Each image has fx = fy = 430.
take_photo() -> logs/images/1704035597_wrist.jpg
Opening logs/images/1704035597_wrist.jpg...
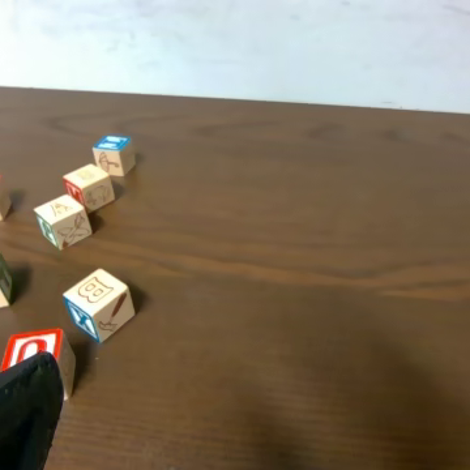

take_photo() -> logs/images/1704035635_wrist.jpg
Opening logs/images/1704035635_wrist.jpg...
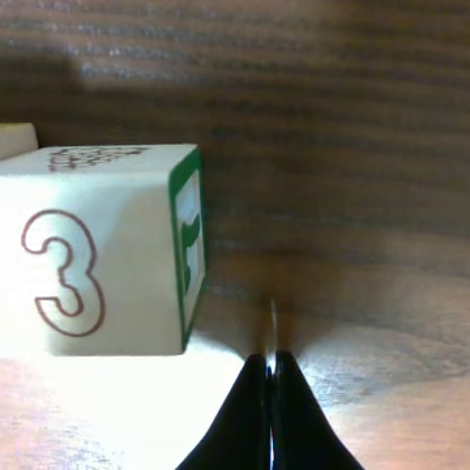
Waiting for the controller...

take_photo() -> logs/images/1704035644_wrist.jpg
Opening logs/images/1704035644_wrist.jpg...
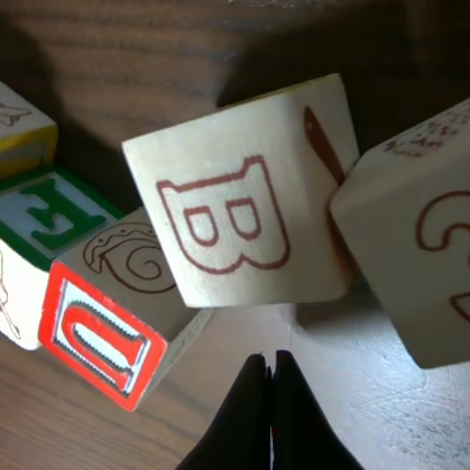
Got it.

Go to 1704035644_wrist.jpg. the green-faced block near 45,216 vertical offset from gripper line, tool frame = 3.4 centimeters up
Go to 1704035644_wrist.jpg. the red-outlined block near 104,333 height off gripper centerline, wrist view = 1.7 centimeters up
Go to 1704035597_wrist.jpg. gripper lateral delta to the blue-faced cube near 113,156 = 14.9 centimeters left
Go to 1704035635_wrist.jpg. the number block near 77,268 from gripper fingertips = 5.2 centimeters
